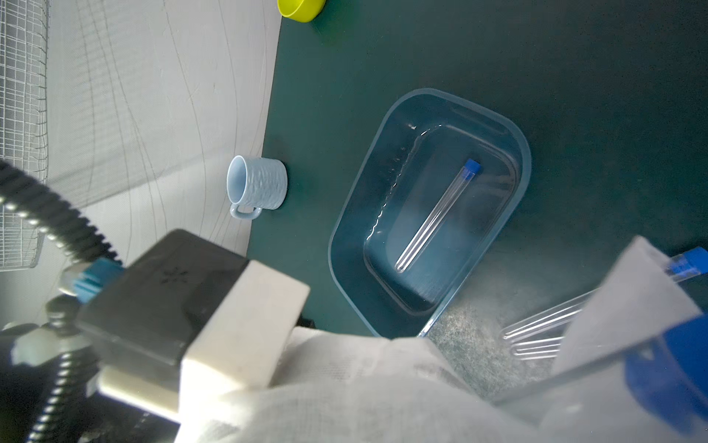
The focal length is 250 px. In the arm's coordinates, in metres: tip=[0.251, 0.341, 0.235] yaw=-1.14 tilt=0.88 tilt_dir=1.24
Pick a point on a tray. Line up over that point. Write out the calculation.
Tray: pixel (356, 215)
Going straight down, the gripper lands at: (501, 287)
Gap right in the picture ~ -0.161 m
Gap up in the picture ~ 0.077 m
Picture right, in the arm's axes = (cos(yaw), sin(yaw)) = (cos(-1.14), sin(-1.14)) = (0.418, -0.909)
Picture up, in the arm's axes = (-sin(yaw), cos(yaw)) = (0.909, 0.418)
Move = gap right * picture right + gap up * picture up = -0.161 * (0.418, -0.909) + 0.077 * (0.909, 0.418) = (0.003, 0.179) m
New position = tip + move = (0.251, 0.341) + (0.003, 0.179) = (0.254, 0.520) m
Length of the move = sqrt(0.003**2 + 0.179**2) = 0.179 m
Lined up to begin with (within 0.02 m)? 0.179 >= 0.02, so no
